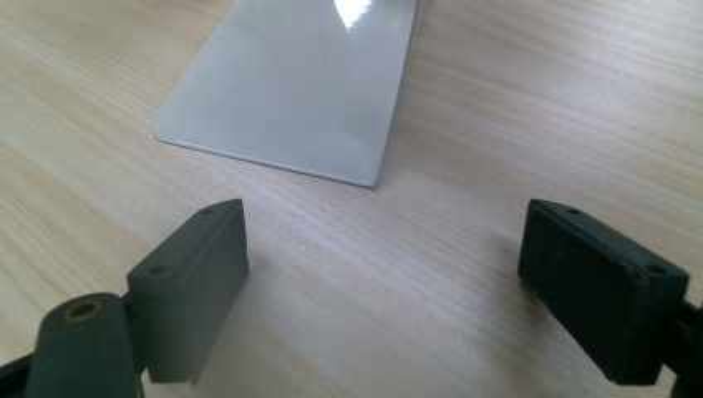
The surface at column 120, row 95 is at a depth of 13.9 cm.
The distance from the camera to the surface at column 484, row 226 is 11.1 cm.
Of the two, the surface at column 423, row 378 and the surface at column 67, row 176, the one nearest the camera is the surface at column 423, row 378.
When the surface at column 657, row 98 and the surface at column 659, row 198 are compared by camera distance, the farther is the surface at column 657, row 98.
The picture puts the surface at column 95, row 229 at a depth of 11.2 cm.
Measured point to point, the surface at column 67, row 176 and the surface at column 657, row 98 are 21.5 cm apart.
